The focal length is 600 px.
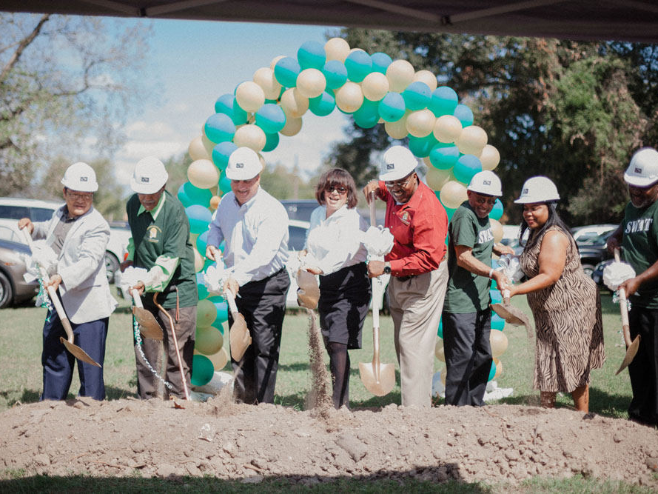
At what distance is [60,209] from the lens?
15.1ft

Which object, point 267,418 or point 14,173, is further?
point 14,173

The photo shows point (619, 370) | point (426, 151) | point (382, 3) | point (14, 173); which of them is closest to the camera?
point (382, 3)

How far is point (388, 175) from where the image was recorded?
4050 millimetres

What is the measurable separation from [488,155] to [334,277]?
7.42 ft

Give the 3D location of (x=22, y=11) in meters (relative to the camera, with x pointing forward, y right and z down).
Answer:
(2.70, -1.35, -1.04)

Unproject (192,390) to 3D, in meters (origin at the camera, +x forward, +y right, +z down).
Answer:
(5.60, -1.25, 1.32)

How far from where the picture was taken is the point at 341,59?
563 cm

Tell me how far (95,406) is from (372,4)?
130 inches

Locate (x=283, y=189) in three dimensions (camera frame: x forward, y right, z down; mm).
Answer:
(79239, -5985, -7553)

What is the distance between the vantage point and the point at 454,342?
4540 millimetres

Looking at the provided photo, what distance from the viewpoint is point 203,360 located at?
5531mm

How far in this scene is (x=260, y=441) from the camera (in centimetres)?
379

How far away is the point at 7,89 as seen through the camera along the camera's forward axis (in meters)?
17.8

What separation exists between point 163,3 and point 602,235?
48.8 ft

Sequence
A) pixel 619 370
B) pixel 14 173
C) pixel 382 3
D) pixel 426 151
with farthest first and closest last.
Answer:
pixel 14 173 > pixel 426 151 > pixel 619 370 > pixel 382 3

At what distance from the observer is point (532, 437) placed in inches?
149

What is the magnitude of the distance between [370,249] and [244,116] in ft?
7.53

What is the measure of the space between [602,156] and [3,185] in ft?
64.0

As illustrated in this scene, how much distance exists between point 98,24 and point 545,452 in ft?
67.5

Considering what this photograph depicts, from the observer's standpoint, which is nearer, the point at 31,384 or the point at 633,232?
the point at 633,232

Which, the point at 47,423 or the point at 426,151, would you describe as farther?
the point at 426,151

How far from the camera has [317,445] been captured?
3.78 metres
